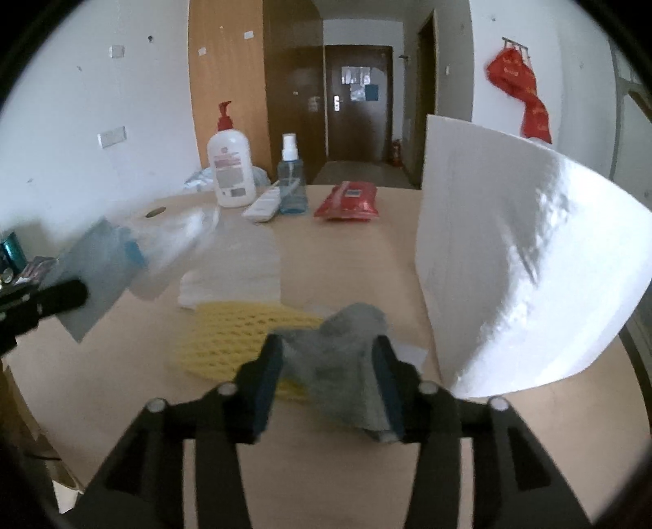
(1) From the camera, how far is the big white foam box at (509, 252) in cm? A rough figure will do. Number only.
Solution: 9
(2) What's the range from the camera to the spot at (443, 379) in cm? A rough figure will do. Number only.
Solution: 16
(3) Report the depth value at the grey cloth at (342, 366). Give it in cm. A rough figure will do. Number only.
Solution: 14
